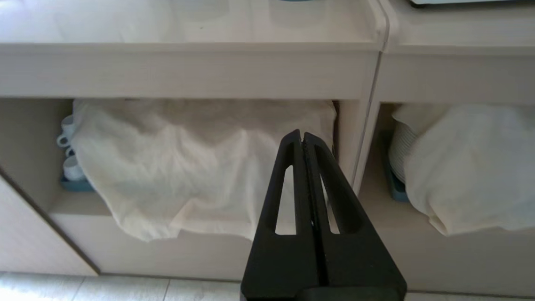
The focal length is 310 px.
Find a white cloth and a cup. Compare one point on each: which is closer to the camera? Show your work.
White cloth: at (175, 156), depth ≈ 77.8 cm
Cup: at (73, 170), depth ≈ 86.1 cm
Comparison: 77.8 < 86.1
Answer: white cloth
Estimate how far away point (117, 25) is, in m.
0.52
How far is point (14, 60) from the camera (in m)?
0.51
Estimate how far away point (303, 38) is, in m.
0.46
